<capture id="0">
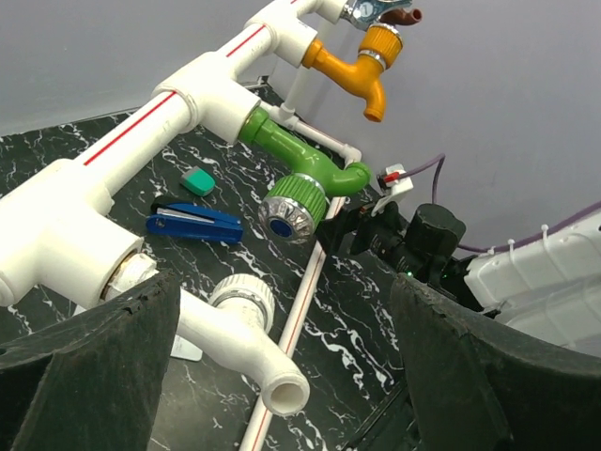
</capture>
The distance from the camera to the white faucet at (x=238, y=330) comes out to eighteen centimetres.
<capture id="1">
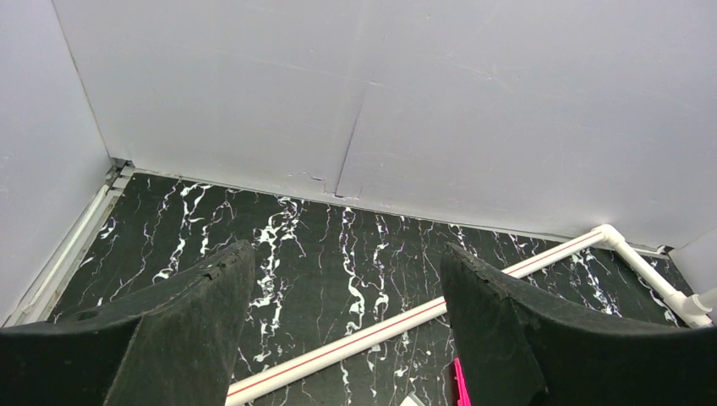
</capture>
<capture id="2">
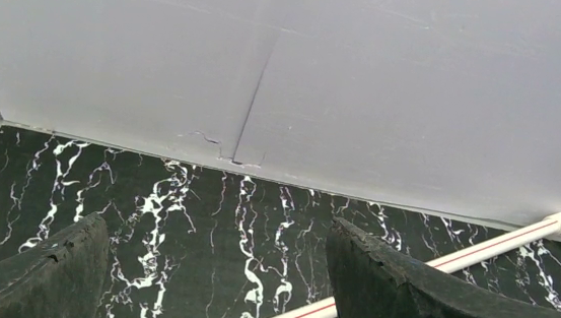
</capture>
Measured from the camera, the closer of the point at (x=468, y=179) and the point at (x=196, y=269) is the point at (x=196, y=269).
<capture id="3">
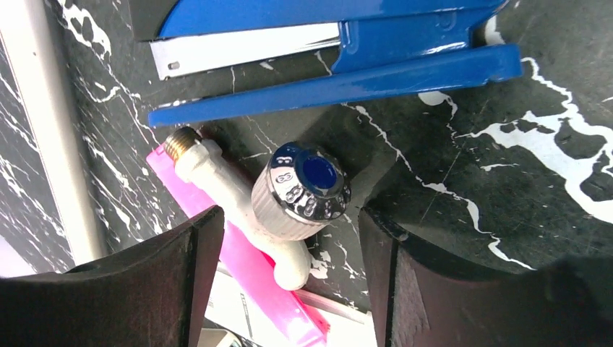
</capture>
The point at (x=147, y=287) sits eight centimetres from the camera.
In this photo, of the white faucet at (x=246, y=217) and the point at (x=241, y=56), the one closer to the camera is the point at (x=241, y=56).
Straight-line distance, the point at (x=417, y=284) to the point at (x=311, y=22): eight centimetres.
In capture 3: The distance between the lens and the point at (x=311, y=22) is ten centimetres.
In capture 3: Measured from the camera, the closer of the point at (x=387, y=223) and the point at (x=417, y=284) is the point at (x=417, y=284).
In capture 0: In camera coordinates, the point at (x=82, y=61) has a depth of sixty-eight centimetres.
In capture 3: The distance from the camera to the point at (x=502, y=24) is ten centimetres.
